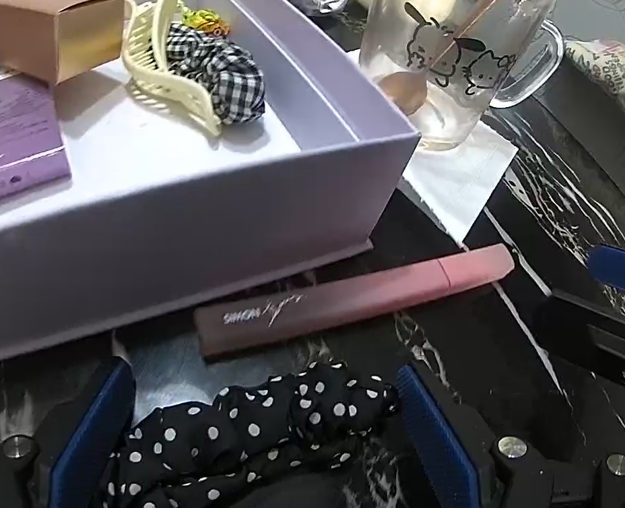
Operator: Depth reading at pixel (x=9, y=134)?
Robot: 13.0 centimeters, roughly.
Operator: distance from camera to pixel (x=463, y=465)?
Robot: The camera is 7.1 centimeters from pixel (x=463, y=465).
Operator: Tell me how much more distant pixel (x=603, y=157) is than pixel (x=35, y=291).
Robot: Pixel (x=603, y=157) is 29.1 centimeters farther back.
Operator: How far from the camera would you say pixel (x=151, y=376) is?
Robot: 11.6 centimeters.
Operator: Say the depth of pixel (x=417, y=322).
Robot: The camera is 15.0 centimeters from pixel (x=417, y=322).
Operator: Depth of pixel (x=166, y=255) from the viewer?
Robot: Approximately 10.5 centimeters.
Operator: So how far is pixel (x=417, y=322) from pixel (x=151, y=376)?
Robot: That's roughly 9.5 centimeters.
